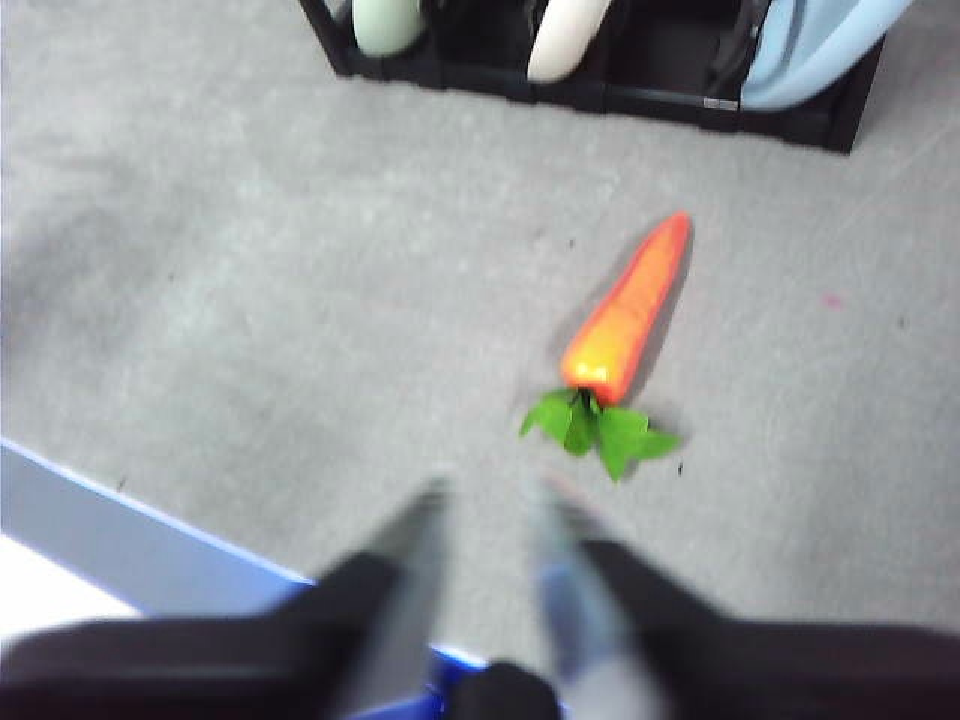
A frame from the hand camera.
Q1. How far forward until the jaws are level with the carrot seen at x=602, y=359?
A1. 22 cm along the approach axis.

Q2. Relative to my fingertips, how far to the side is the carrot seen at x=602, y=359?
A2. Estimate: 6 cm to the right.

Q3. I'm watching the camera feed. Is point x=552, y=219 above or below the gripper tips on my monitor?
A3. In the image, point x=552, y=219 is above the gripper tips.

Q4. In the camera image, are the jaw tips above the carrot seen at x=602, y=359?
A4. No.

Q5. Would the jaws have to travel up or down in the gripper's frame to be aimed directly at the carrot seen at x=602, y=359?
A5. Move down.

